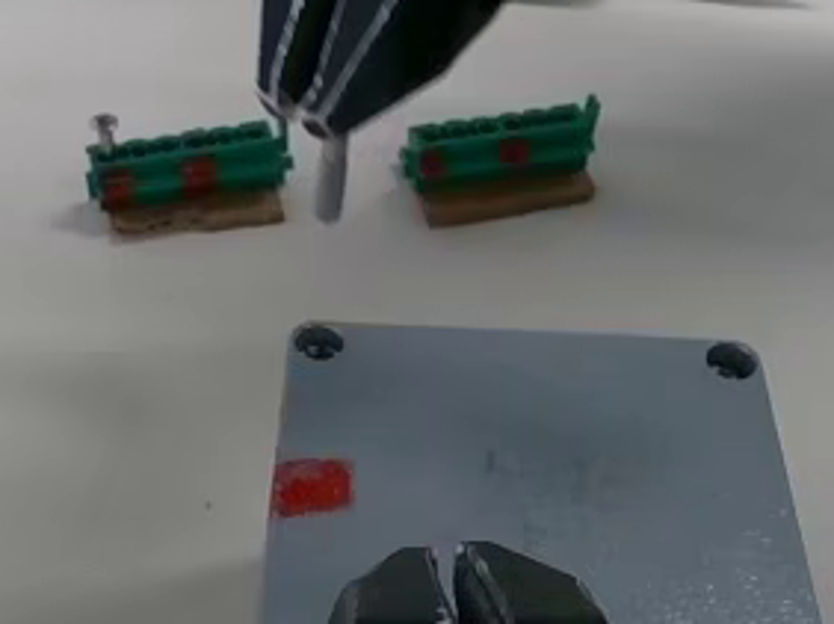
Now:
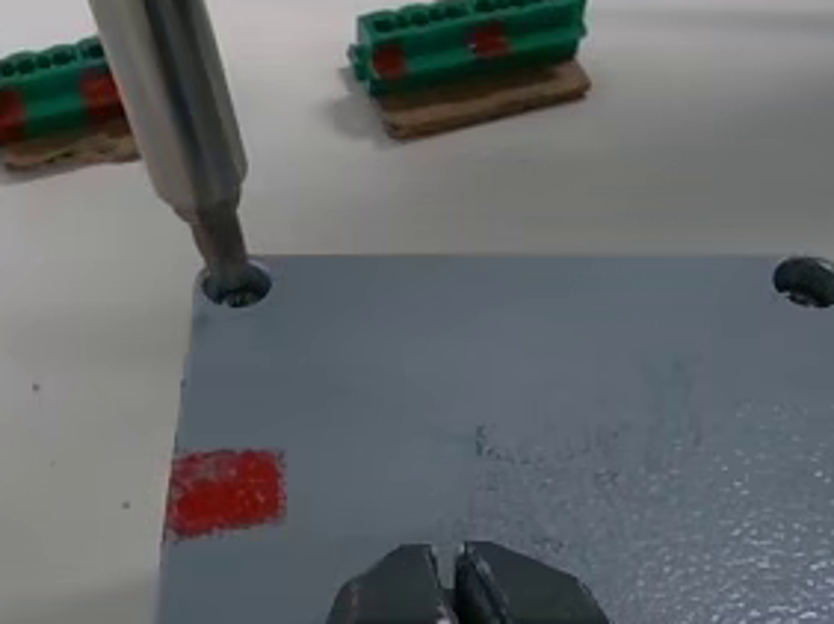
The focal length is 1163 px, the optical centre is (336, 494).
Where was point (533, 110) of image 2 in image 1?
[547, 209]
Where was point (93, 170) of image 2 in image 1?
[186, 236]
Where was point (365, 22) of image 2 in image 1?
[414, 132]
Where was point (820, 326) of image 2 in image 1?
[737, 394]
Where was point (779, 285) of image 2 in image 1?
[710, 362]
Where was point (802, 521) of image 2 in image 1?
[712, 530]
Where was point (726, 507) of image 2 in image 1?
[659, 517]
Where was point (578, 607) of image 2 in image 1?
on the gripper
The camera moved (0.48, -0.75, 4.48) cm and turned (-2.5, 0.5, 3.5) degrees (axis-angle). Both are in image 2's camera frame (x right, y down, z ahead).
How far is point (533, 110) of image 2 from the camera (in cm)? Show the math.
Match in image 1: (547, 209)
Lens distortion: small
Without the rotation = (547, 209) rotated by (2.5, -0.5, -3.5) degrees = (519, 143)
Disparity in y = 143 − 110 = 33 px
Pixels from centre = 143 − 494 = -351 px
Depth = (focal length × move down − pixels from centre × move ahead) ÷ disparity = (1163 × (-0.75) − (-351) × 4.48) ÷ 33 = (-872.25 − (-1572.48)) ÷ 33 = 700.23 ÷ 33 = 21.2 cm
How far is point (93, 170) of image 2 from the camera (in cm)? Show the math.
Match in image 1: (186, 236)
Lens distortion: small
Without the rotation = (186, 236) rotated by (2.5, -0.5, -3.5) degrees = (157, 192)
Disparity in x = 157 − 93 = 64 px
Pixels from centre = 157 − 336 = -179 px
Depth = (focal length × move right − pixels from centre × move ahead) ÷ disparity = (1163 × 0.48 − (-179) × 4.48) ÷ 64 = (558.24 − (-801.92)) ÷ 64 = 1360.16 ÷ 64 = 21.3 cm
